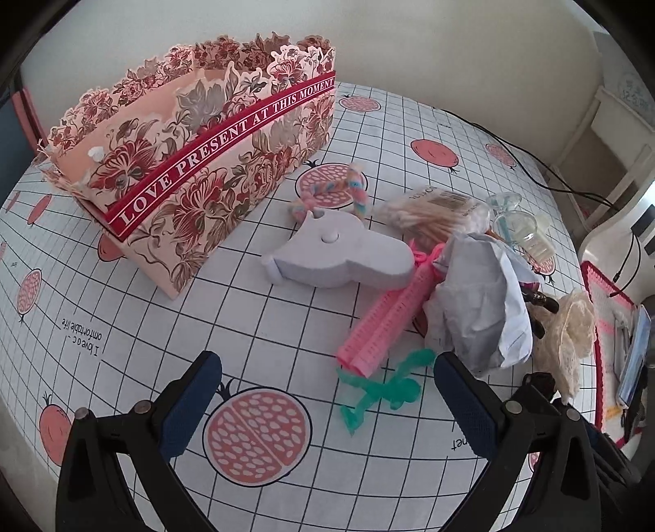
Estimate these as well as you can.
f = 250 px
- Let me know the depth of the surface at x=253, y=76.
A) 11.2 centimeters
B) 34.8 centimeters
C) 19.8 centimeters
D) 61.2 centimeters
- A)
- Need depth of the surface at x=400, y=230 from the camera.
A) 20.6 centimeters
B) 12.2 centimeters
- A)
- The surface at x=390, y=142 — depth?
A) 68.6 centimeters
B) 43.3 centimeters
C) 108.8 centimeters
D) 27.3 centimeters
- D)
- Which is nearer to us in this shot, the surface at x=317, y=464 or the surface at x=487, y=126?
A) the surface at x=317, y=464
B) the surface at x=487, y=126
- A)
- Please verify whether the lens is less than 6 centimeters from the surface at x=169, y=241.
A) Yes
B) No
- B)
